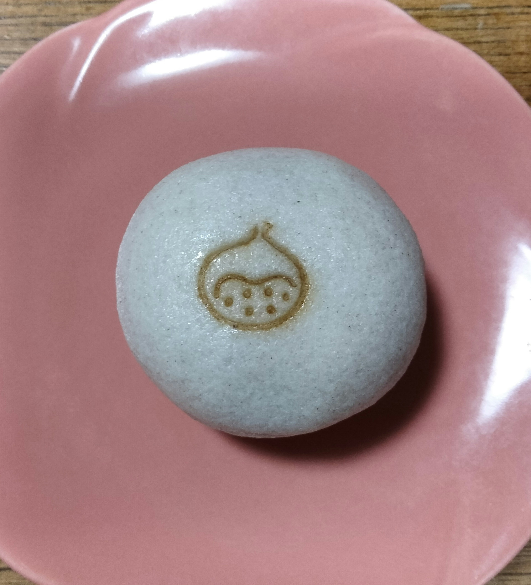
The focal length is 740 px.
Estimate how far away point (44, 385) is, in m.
0.148
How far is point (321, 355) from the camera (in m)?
0.120
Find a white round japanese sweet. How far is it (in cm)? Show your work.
Pixel: (271, 291)
Opposite edges: (119, 263), (423, 319)
Size in the image = sqrt((423 - 119)^2 + (319 - 263)^2) = 309 px
Actual size ≈ 5.1 cm
Distance = focal length * actual size / size in the image = 740 * 5.1 / 309 = 12.2 cm
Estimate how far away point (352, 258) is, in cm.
12.1
